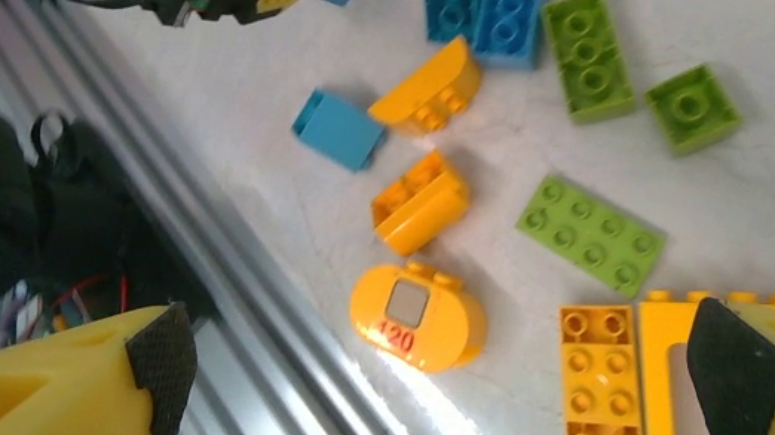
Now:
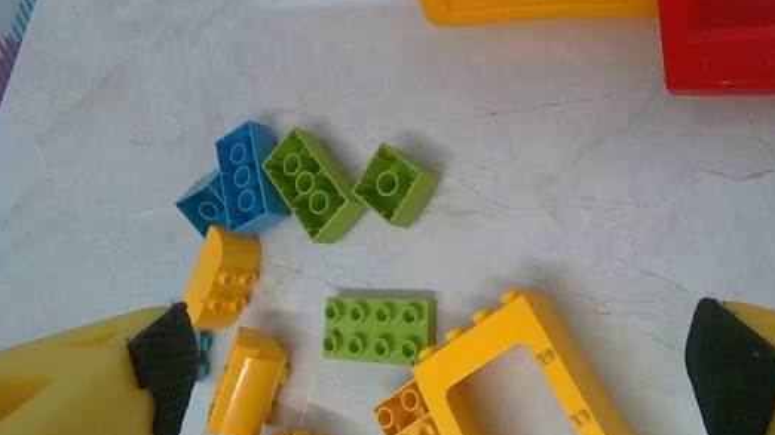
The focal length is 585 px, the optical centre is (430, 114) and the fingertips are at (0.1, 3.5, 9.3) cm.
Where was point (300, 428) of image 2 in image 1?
[451, 274]
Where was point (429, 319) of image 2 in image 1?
[654, 259]
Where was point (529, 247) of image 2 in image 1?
out of view
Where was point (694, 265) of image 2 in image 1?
out of view
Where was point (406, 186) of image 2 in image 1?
[716, 122]
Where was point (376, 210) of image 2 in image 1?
[663, 125]
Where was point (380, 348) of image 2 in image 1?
[591, 256]
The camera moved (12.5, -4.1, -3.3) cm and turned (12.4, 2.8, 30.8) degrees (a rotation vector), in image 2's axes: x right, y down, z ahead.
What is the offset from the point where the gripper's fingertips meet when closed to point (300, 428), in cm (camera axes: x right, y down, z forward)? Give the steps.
Match in image 1: (451, 274)
Lens distortion: small
Corrected for the turn = (451, 274) rotated by (-12.4, -2.8, -30.8) degrees = (544, 384)
Parallax in x = 544 - 300 = 244 px
Pixels from centre = 544 - 430 = 114 px
Depth = (focal length * move right - pixels from centre * move ahead) / parallax = (585 * 12.5 - 114 * (-3.3)) / 244 = (7312.5 - (-376.2)) / 244 = 7688.7 / 244 = 31.5 cm
Right of the camera = (x - centre x) * depth / focal length = (300 - 430) * 31.5 / 585 = -7.0 cm
Down from the camera = (y - centre y) * depth / focal length = (428 - 114) * 31.5 / 585 = 16.9 cm
Offset = (right, down, depth) - fingertips = (-7.0, 16.9, 31.5) - (0.1, 3.5, 9.3) = (-7.1, 13.4, 22.2) cm
Is that point where the fingertips would close? no
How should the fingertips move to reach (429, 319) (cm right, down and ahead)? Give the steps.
Match in image 1: (654, 259)
Lens distortion: small
Corrected for the turn = (654, 259) rotated by (-12.4, -2.8, -30.8) degrees = (712, 254)
Parallax in x = 712 - 429 = 283 px
Pixels from centre = 712 - 430 = 282 px
Depth = (focal length * move right - pixels from centre * move ahead) / parallax = (585 * 12.5 - 282 * (-3.3)) / 283 = (7312.5 - (-930.6)) / 283 = 8243.1 / 283 = 29.1 cm
Right of the camera = (x - centre x) * depth / focal length = (429 - 430) * 29.1 / 585 = 0.0 cm
Down from the camera = (y - centre y) * depth / focal length = (319 - 114) * 29.1 / 585 = 10.2 cm
Offset = (right, down, depth) - fingertips = (0.0, 10.2, 29.1) - (0.1, 3.5, 9.3) = (-0.1, 6.7, 19.8) cm
Is that point where the fingertips would close? no
